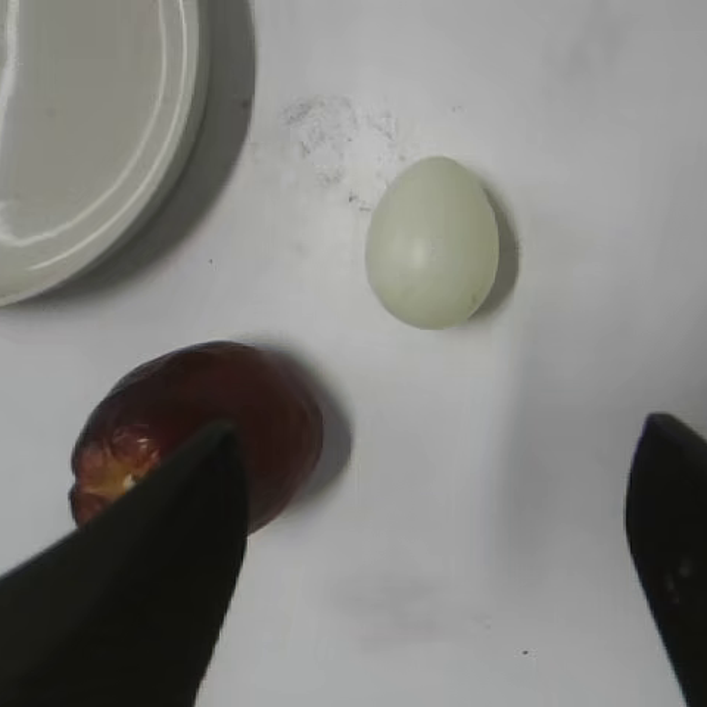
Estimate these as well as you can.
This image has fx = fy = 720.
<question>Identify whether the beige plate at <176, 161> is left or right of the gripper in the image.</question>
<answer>Left.</answer>
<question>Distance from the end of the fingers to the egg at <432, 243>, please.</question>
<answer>Around 12 centimetres.</answer>
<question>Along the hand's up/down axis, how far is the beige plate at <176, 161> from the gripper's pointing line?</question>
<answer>Up: 2 centimetres.</answer>
